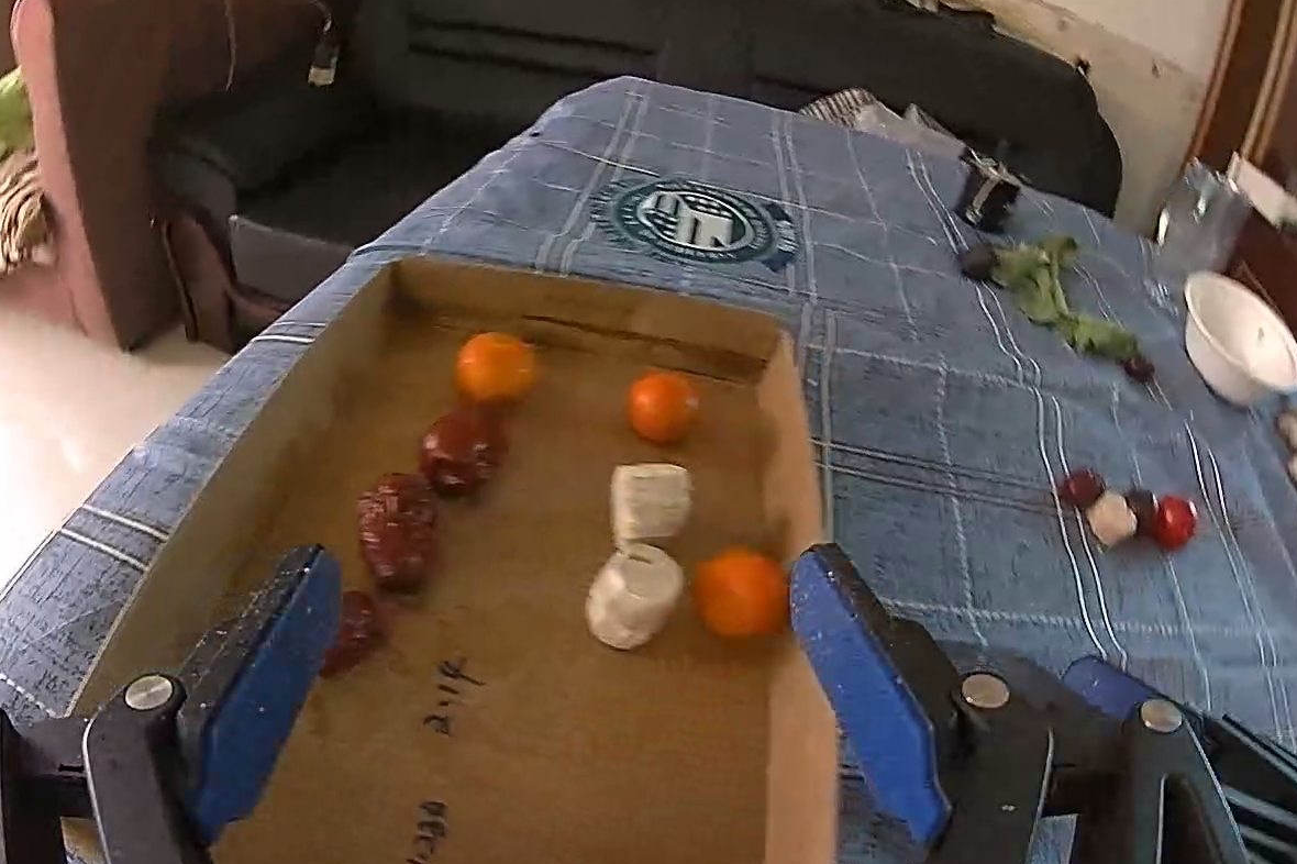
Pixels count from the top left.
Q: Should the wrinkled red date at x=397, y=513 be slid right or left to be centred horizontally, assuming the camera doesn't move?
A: right
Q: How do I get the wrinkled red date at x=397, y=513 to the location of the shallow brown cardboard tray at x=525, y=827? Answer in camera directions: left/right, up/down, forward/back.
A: 46 millimetres right / 83 millimetres down / 59 millimetres back
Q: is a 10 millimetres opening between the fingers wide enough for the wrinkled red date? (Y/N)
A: N
